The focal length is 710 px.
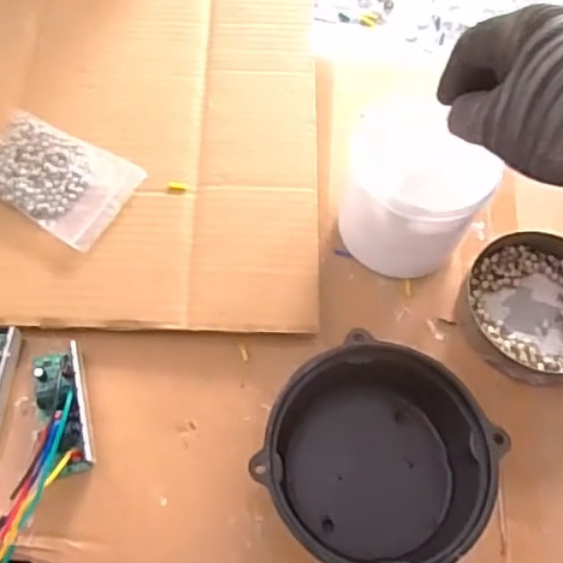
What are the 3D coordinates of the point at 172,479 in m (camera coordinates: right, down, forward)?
(-0.072, 0.127, 0.468)

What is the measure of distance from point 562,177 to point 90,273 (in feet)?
1.041

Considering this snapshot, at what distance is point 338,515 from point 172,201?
9.85 inches

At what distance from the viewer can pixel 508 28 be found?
36.7 centimetres

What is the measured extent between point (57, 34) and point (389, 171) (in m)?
0.301

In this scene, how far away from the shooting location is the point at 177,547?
449 millimetres

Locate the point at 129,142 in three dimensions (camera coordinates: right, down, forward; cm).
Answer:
(-12.2, -11.1, 55.2)

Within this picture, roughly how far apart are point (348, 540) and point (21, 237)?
0.997ft

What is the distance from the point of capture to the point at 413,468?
465mm

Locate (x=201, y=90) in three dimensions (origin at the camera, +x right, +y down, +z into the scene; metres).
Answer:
(-0.067, -0.157, 0.573)

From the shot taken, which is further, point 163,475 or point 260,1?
point 260,1

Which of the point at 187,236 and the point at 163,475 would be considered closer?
the point at 163,475

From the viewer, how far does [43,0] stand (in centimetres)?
58.2

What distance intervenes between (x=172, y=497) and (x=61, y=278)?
16.9cm

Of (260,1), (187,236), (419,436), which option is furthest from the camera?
(260,1)

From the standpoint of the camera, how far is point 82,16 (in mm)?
584

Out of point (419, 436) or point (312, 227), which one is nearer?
point (419, 436)

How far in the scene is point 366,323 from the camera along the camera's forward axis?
1.689ft

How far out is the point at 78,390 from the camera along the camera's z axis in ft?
1.526

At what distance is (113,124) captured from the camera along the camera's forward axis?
555 millimetres

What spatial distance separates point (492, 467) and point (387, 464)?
74 mm

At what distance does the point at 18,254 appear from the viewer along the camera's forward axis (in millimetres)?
502

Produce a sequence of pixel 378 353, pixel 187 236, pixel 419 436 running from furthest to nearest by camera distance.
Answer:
pixel 187 236 > pixel 419 436 > pixel 378 353
